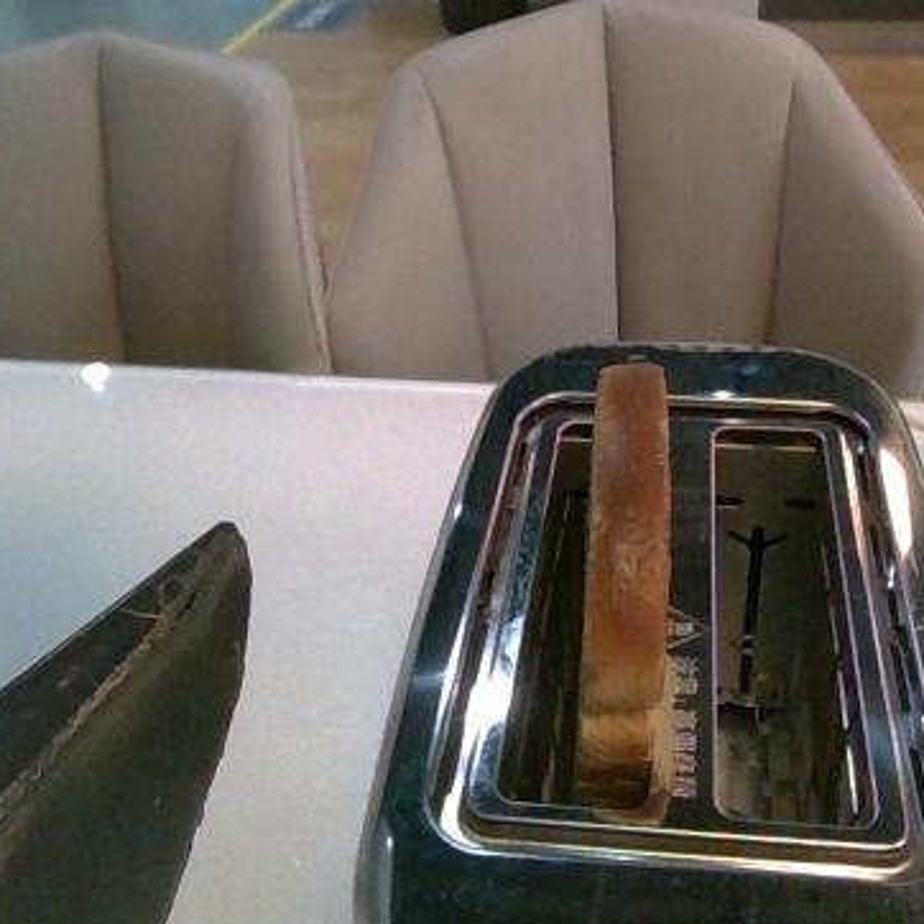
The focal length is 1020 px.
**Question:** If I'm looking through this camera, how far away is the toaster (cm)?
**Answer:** 36.5 centimetres.

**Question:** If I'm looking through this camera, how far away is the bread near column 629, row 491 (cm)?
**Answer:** 25.7 centimetres.

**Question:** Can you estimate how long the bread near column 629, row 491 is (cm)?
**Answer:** 11.5 centimetres.

